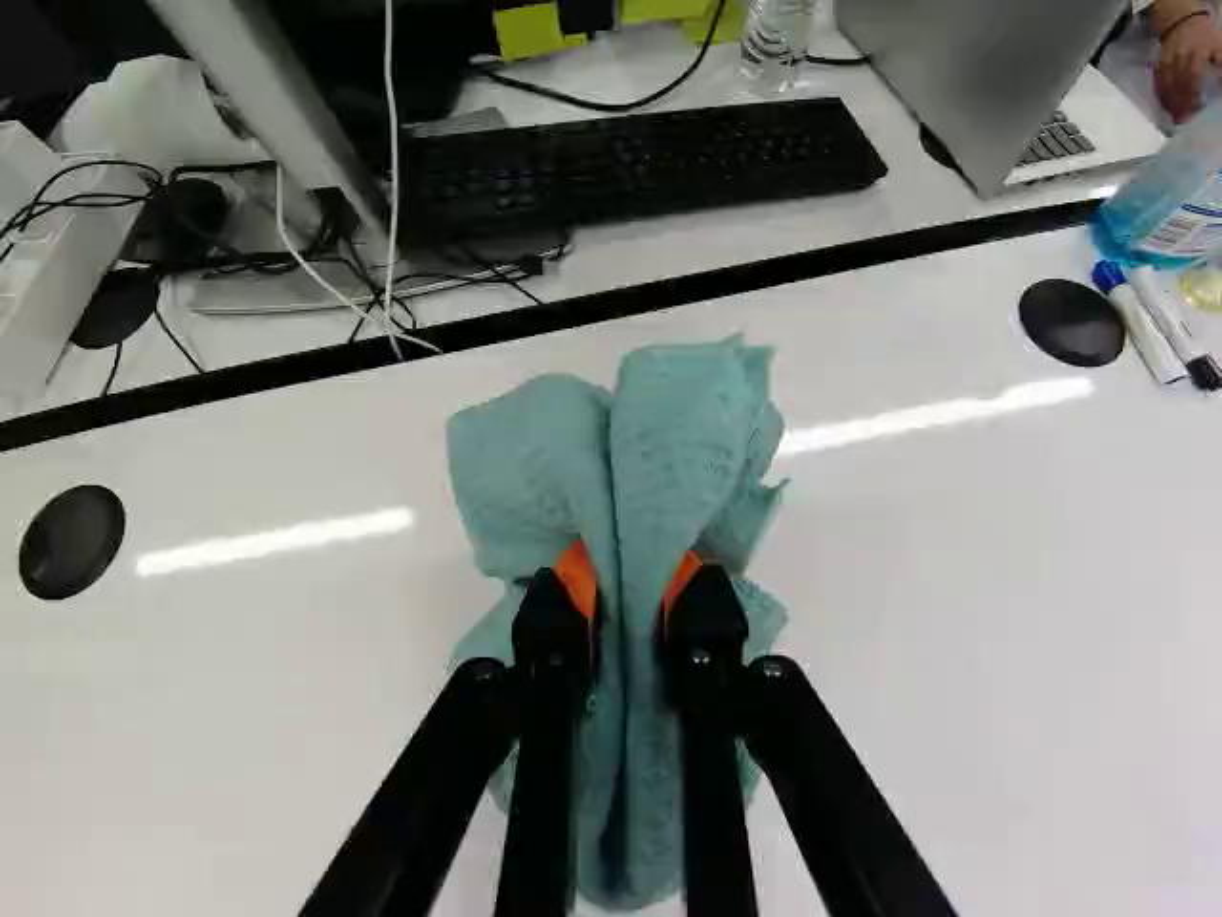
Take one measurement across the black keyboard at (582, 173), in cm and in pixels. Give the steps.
Real size ≈ 42.9 cm
Opposite edges: (403, 192), (870, 143)
Size in pixels = √((870 - 403)² + (192 - 143)²) = 470 px
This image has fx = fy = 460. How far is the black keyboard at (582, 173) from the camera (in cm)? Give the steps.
Depth = focal length · real size / size in pixels = 460 · 42.9 / 470 = 42.0 cm
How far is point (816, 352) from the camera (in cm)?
37.9
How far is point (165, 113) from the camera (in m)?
0.35
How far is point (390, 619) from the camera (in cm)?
30.8
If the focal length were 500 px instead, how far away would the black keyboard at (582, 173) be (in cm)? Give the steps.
Depth = focal length · real size / size in pixels = 500 · 42.9 / 470 = 45.6 cm
